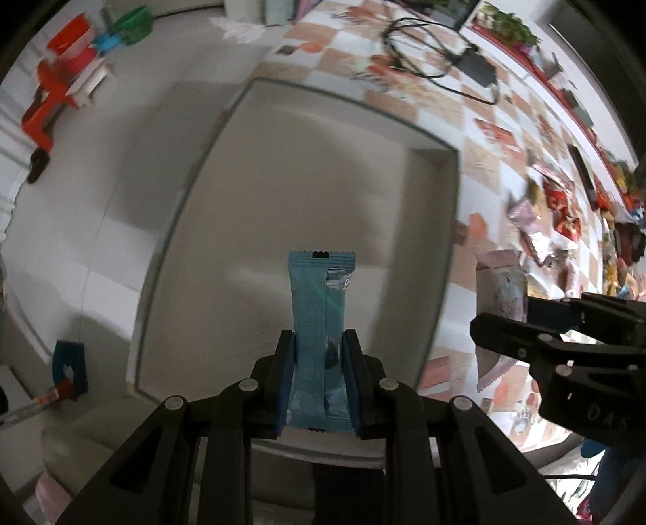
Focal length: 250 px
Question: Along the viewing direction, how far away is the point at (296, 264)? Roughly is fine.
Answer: 11 cm

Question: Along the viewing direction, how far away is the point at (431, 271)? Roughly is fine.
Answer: 19 cm

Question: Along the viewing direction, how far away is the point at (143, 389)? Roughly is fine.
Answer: 14 cm

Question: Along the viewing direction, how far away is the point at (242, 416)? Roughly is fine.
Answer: 6 cm

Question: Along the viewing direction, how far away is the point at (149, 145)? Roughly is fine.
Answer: 18 cm

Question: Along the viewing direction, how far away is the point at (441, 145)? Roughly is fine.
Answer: 19 cm

